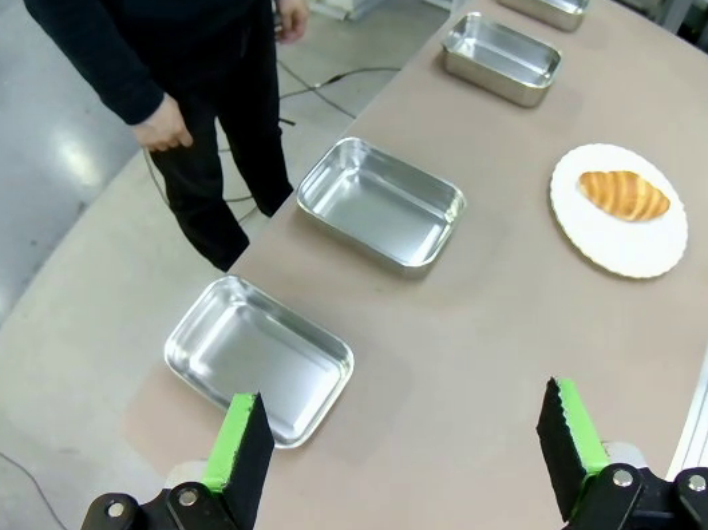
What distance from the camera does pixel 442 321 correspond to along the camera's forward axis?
1.838 ft

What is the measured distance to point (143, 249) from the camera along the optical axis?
1645mm

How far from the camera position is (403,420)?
0.510 meters

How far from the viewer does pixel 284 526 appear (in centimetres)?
46.1

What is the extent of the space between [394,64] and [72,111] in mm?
1516

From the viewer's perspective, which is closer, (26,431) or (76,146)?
(26,431)

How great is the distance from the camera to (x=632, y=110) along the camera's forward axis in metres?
0.717

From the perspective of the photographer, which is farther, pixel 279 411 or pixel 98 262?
pixel 98 262

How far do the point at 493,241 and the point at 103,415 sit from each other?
1.367 meters

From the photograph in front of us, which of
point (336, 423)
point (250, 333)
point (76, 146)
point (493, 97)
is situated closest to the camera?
point (336, 423)

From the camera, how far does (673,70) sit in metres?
0.775

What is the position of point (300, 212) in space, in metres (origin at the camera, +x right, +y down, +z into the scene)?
(-0.070, -0.068, 0.625)

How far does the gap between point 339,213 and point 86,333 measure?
130.8cm

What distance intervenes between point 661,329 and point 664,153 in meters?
0.319

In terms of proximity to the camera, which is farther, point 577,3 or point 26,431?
point 26,431

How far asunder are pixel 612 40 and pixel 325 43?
60.14 inches

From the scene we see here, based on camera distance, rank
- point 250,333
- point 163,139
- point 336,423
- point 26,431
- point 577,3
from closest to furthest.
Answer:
point 336,423
point 250,333
point 163,139
point 577,3
point 26,431

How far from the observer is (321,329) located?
50.6 centimetres

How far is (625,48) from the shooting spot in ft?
2.608

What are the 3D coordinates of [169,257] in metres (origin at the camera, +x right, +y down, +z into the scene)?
(-0.649, -0.027, 1.626)

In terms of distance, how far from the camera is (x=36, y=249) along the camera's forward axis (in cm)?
165.6

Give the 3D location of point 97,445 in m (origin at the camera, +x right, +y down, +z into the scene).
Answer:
(-0.834, 0.576, 1.346)

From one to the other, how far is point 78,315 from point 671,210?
1.743m
